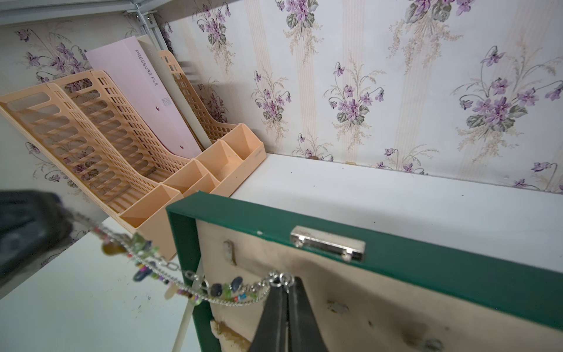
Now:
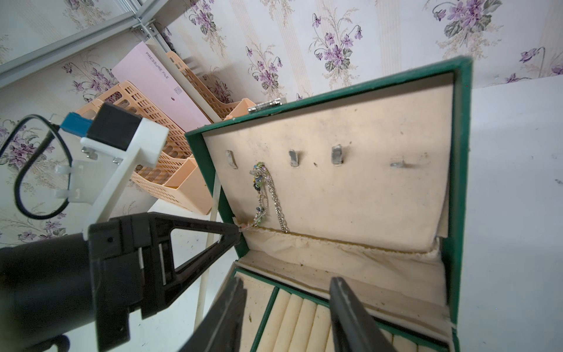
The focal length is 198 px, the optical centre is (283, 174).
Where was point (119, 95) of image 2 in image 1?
[88, 83]
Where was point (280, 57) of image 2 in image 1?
[290, 92]
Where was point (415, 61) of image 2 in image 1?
[431, 139]
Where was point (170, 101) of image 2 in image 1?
[153, 109]
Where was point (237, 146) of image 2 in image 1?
[244, 243]
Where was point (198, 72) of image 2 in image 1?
[193, 79]
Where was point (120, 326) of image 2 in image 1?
moved
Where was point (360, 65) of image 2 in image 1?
[374, 126]
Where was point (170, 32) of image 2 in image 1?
[171, 29]
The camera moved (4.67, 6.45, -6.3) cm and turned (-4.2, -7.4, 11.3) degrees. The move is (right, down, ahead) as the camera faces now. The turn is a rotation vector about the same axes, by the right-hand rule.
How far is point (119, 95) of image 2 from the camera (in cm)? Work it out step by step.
In image 1: (88, 83)
Lens distortion: small, but non-square pixels can throw off triangulation
Depth by eye ≈ 56.7 cm
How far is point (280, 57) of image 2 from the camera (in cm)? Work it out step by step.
In image 1: (290, 92)
Lens distortion: small, but non-square pixels can throw off triangulation
Depth by eye ≈ 52.3 cm
